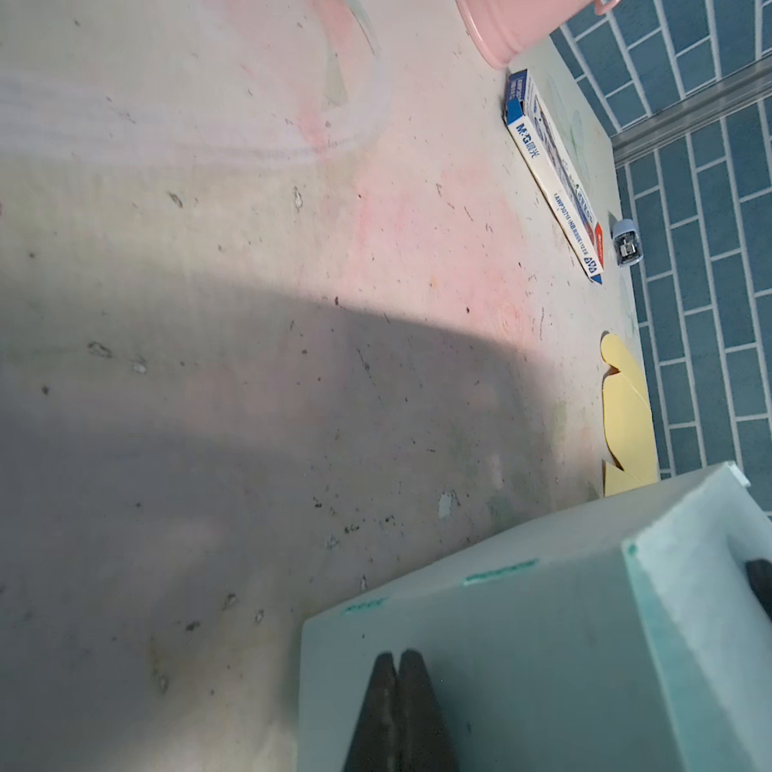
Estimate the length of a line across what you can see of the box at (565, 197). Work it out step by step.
Physical span ~ 19.0 cm
Edges: (508, 79), (602, 271)
Span in the image = sqrt((602 - 508)**2 + (271 - 79)**2) = 214 px
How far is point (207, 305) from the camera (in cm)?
12.9
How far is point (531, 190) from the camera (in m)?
0.354
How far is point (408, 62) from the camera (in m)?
0.235
